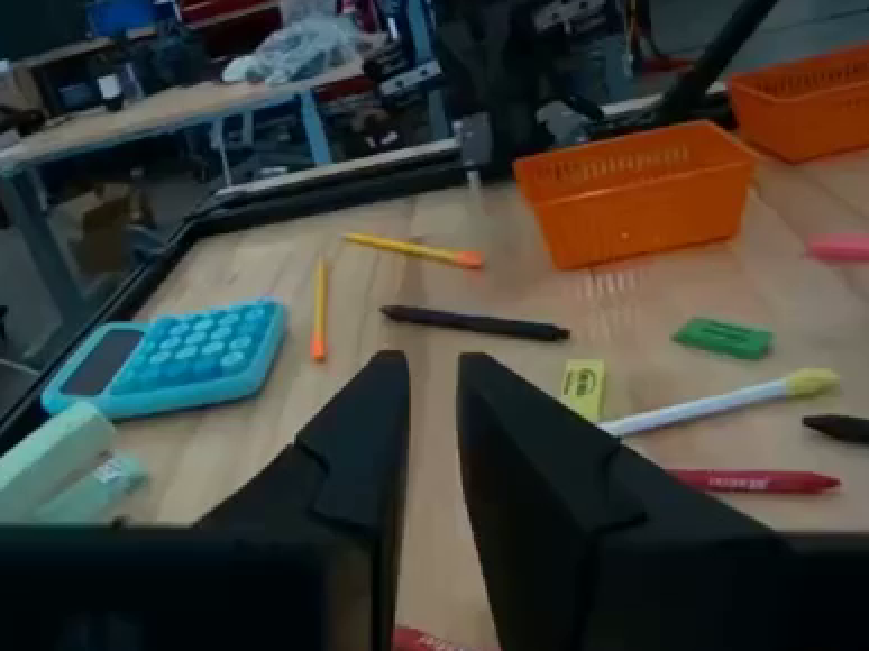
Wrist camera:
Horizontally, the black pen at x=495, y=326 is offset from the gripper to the right.
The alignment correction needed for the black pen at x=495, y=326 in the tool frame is 6 cm to the right and 14 cm down.
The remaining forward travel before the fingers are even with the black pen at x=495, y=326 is 32 cm.
